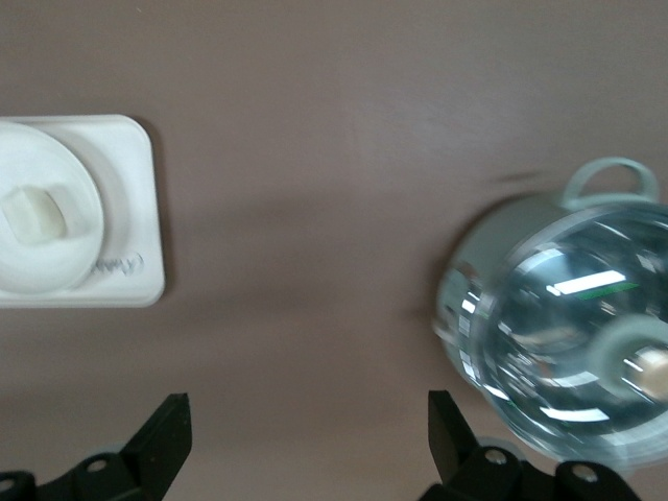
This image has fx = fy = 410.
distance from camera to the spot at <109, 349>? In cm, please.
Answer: Depth: 50.7 cm.
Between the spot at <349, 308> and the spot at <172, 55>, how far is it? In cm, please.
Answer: They're about 34.1 cm apart.
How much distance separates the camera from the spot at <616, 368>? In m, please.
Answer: Close to 0.305 m.
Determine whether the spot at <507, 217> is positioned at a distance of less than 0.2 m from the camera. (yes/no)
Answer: no
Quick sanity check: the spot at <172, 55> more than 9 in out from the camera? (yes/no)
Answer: yes
